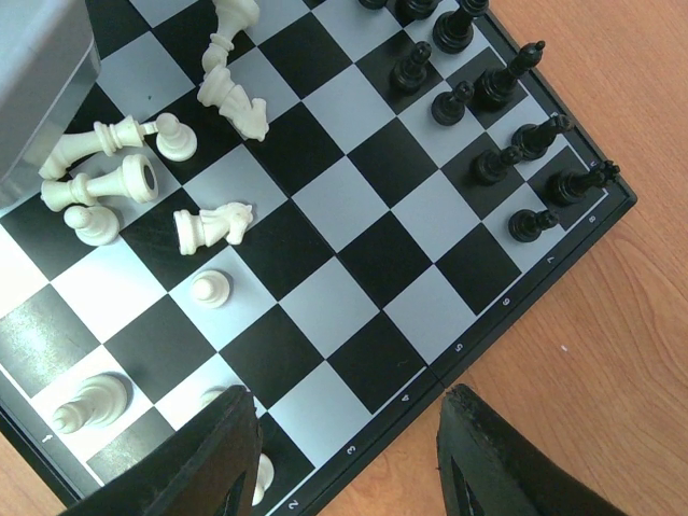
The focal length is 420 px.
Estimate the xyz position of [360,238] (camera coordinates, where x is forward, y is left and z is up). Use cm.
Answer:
(18.8, -0.7, 0.9)

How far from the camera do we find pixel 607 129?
235mm

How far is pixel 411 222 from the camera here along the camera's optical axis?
19.3 cm

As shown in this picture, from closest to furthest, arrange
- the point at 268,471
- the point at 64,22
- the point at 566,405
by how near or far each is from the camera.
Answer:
the point at 64,22
the point at 268,471
the point at 566,405

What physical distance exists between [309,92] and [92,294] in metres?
0.126

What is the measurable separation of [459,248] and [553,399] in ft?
0.312

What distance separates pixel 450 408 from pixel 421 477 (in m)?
0.135

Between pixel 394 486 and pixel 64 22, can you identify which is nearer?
pixel 64 22

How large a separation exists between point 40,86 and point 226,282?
0.346 ft

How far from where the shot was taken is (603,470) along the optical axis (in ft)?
0.703

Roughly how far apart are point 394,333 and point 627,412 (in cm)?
14.0

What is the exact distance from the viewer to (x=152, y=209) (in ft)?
0.569

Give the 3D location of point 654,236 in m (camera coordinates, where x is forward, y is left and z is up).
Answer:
(0.233, -0.173, 0.012)

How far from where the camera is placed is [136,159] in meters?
0.158

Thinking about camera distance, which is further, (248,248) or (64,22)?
(248,248)

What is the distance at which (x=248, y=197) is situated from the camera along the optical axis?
0.181 m

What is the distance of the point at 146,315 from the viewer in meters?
0.169

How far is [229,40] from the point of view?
0.181m

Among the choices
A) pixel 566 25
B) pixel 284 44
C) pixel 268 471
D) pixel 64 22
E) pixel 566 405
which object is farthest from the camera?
pixel 566 25

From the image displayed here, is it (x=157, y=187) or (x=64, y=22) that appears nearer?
(x=64, y=22)

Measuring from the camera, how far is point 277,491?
0.563 feet

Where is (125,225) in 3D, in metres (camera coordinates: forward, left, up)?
(0.171, 0.089, 0.013)

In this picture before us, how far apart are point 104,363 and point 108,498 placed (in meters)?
0.132
